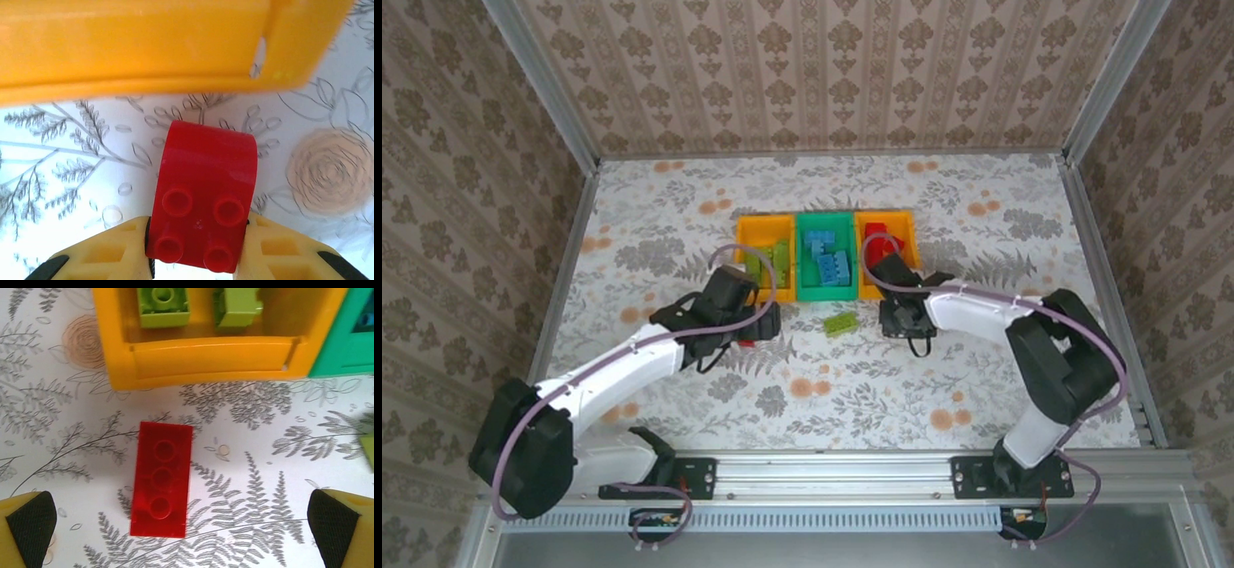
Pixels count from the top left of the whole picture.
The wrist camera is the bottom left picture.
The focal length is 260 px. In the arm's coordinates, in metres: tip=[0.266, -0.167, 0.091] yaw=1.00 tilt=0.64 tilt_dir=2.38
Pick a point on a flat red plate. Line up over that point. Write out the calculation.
Flat red plate: at (160, 477)
Going straight down, the gripper lands at: (166, 484)
Gap right in the picture ≈ -0.003 m
Gap up in the picture ≈ 0.004 m
Picture right, in the arm's axes = (cos(yaw), sin(yaw)) = (cos(1.00), sin(1.00)) = (0.540, 0.841)
Picture up, in the arm's axes = (-sin(yaw), cos(yaw)) = (-0.841, 0.540)
Move = gap right × picture right + gap up × picture up = -0.003 × (0.540, 0.841) + 0.004 × (-0.841, 0.540) = (-0.005, 0.000) m
Target = tip + move = (0.266, -0.167) + (-0.005, 0.000) = (0.261, -0.167) m
Distance to move = √((-0.005)² + 0.000²) = 0.005 m
Lined up before the move (within 0.02 m)? 0.005 < 0.02, so yes
